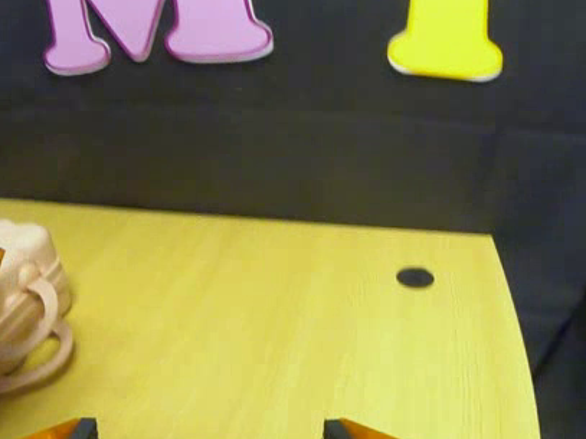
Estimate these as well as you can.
Find the depth of the surface at 356,42. (Unit: centimetres) Leave out the unit.
=> 58.8
What's the depth of the table at 284,373 in this frame? (Unit: centimetres) Leave out the unit.
=> 50.8
Distance of the table at 284,373 relative to the surface at 249,130? (Unit: centimetres) Leave out the unit.
=> 40.2
What's the depth to the surface at 249,130? (Unit: centimetres) Leave out the unit.
=> 68.8
How far is the surface at 113,69 from where the picture was taken? (Unit: centimetres) Leave out the unit.
=> 63.2
The surface at 395,88 or the surface at 544,284: which one is farther away from the camera?
=> surface at 544,284
What distance is the surface at 520,232 from the camera at? (Unit: centimetres) Leave out the unit.
=> 73.9
What is the distance between the camera and the surface at 471,428? (Unit: centimetres) Leave out the unit.
=> 42.7
